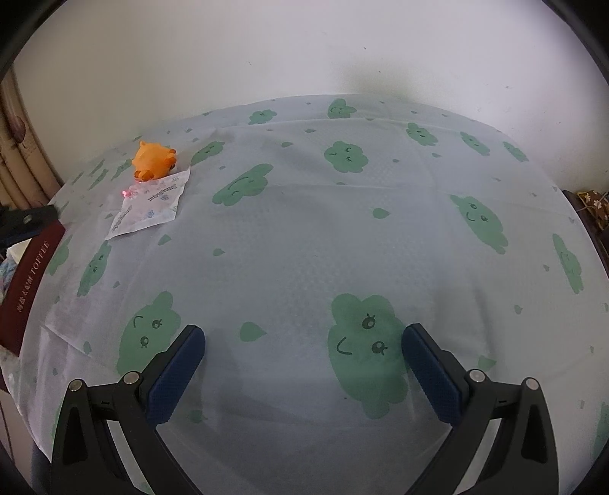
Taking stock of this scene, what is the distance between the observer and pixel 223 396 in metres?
0.101

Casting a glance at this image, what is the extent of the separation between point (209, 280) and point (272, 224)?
6.2 cm

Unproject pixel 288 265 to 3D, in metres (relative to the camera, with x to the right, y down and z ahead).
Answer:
(-0.010, 0.005, 0.148)

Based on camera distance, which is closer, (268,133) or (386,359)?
(386,359)

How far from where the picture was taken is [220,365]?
0.112 metres

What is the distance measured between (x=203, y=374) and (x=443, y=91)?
1.810ft

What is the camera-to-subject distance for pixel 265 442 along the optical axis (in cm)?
8.6

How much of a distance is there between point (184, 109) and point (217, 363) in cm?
53.9

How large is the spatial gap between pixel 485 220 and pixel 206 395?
23.9cm

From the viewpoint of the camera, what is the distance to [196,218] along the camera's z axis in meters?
0.191

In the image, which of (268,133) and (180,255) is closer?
(180,255)

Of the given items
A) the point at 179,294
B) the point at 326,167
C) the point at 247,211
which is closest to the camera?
the point at 179,294

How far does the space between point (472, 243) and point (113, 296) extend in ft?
0.948

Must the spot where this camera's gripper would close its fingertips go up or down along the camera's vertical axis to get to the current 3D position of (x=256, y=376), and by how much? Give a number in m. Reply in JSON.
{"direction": "down", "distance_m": 0.024}

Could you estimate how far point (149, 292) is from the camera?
0.146 metres

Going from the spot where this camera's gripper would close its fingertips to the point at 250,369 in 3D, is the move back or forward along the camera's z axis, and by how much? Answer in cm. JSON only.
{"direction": "back", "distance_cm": 1.9}

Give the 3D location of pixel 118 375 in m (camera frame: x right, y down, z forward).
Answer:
(-0.125, 0.079, 0.106)

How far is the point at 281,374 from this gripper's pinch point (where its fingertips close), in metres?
0.033

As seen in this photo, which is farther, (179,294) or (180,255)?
(180,255)

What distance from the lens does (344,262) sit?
0.476 ft

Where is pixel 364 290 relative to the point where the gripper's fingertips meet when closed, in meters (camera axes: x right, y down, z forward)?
(0.034, -0.018, 0.003)

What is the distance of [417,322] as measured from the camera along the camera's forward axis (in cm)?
11.5

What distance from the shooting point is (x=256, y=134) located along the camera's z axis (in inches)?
11.48

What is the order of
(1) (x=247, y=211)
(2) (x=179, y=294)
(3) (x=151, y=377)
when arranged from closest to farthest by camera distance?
(3) (x=151, y=377) < (2) (x=179, y=294) < (1) (x=247, y=211)

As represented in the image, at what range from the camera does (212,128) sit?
0.347 m

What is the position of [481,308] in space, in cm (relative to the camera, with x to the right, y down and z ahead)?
(11.0, 3.1, 11.2)

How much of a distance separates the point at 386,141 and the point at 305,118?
134 mm
